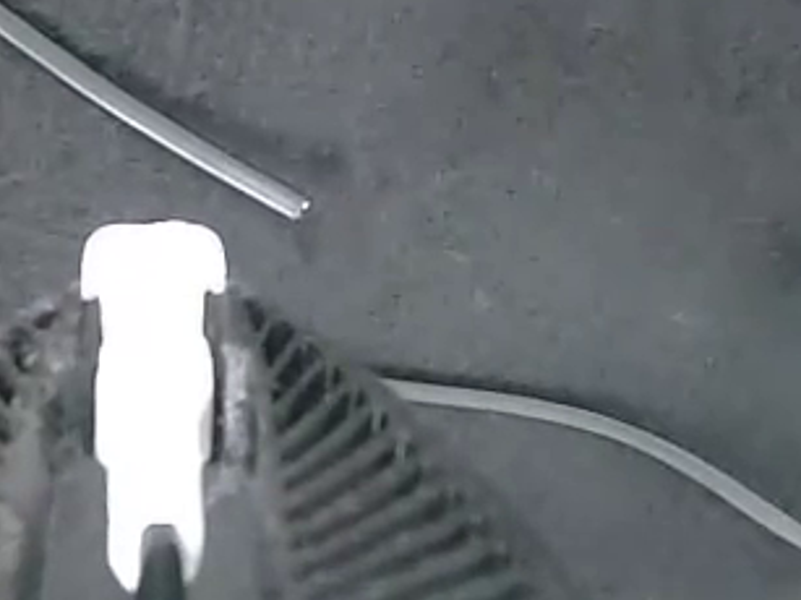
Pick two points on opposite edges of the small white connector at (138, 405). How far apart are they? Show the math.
Physical size ~ 1.2 cm
Endpoints: (95, 405), (212, 405)
Size in pixels = 212 - 95 = 117 px
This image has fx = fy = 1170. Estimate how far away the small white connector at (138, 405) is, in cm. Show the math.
Depth = focal length * physical size / size in pixels = 1170 * 1.2 / 117 = 12.0 cm
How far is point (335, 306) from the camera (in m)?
0.223
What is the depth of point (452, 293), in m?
0.224
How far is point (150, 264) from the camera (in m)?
0.132
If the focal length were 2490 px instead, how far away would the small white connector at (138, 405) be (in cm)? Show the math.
Depth = focal length * physical size / size in pixels = 2490 * 1.2 / 117 = 25.5 cm
